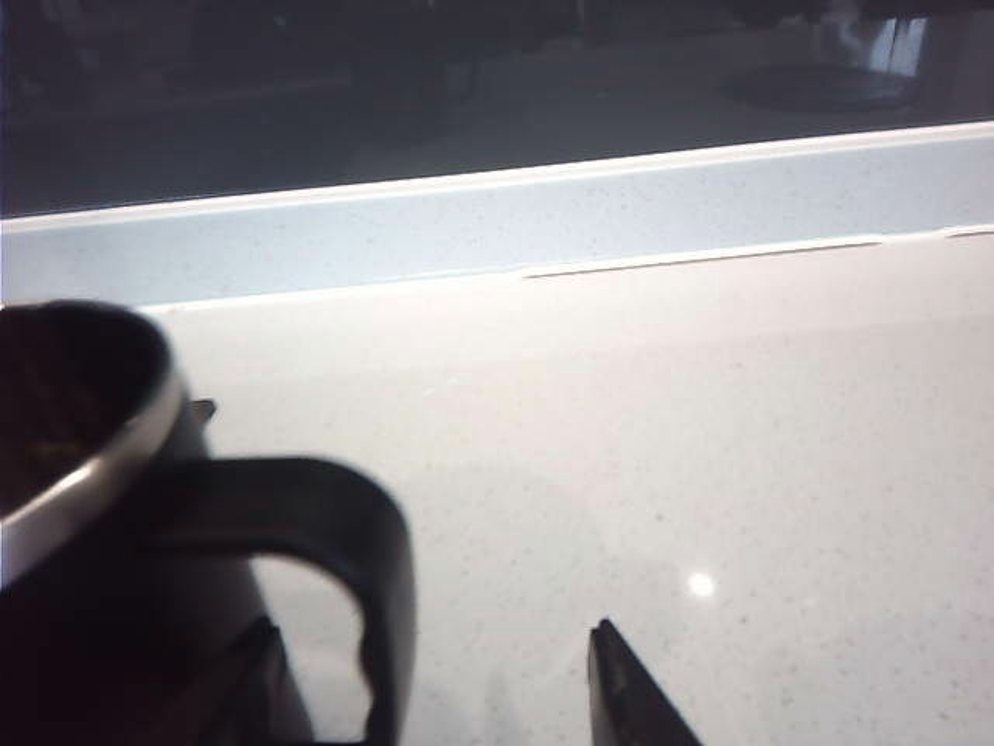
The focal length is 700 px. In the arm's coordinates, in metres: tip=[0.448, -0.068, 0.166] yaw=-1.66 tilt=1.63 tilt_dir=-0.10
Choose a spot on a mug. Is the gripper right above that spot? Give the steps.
Mug: at (84, 411)
Spot straight below the gripper: below the picture
Offset right in the picture ~ -0.064 m
Offset up in the picture ~ 0.037 m
Picture right, in the arm's axes = (cos(yaw), sin(yaw)) = (cos(-1.66), sin(-1.66)) = (-0.089, -0.996)
Picture up, in the arm's axes = (-sin(yaw), cos(yaw)) = (0.996, -0.089)
Move = offset right * picture right + offset up * picture up = -0.064 * (-0.089, -0.996) + 0.037 * (0.996, -0.089) = (0.043, 0.060) m
New position = tip + move = (0.448, -0.068) + (0.043, 0.060) = (0.491, -0.008) m
Distance to move = sqrt(0.043**2 + 0.060**2) = 0.074 m
Lined up (within 0.02 m)? 0.074 >= 0.02, so no
